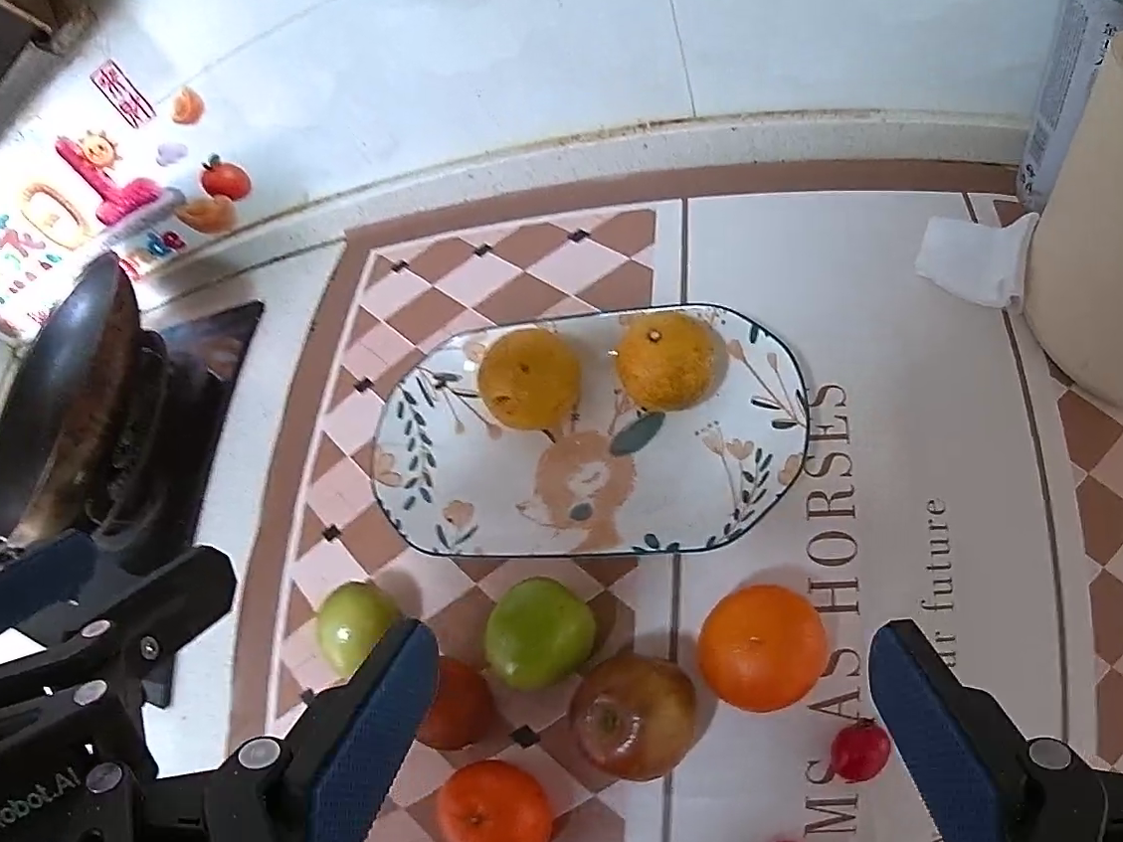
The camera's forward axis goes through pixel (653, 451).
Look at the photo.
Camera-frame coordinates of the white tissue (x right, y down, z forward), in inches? (9.0, -5.4, 14.5)
